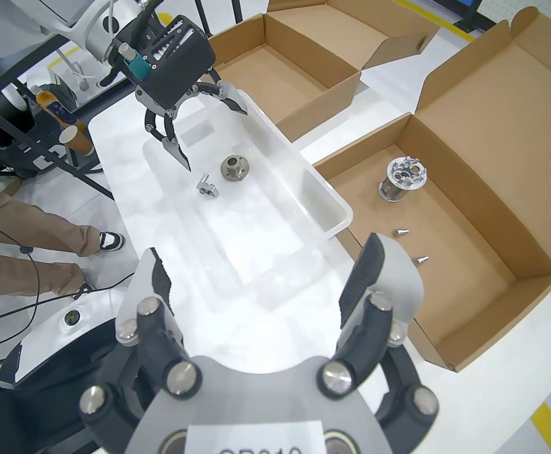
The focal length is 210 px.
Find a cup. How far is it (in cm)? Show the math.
Position in the image: (76, 140)
Edges: (64, 130), (89, 155)
Span in the image = √((89 - 64)² + (155 - 130)²) = 35 px
True span ≈ 11.9 cm
Depth = focal length × true span / span in the image = 210 × 11.9 / 35 = 71.4 cm
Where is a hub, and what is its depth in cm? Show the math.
Position in the image: (232, 168)
Edges: (220, 168), (249, 168)
Span in the image = 249 - 220 = 29 px
True span ≈ 5.5 cm
Depth = focal length × true span / span in the image = 210 × 5.5 / 29 = 39.8 cm
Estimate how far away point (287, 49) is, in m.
0.48
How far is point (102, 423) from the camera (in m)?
0.05
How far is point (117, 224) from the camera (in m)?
1.14
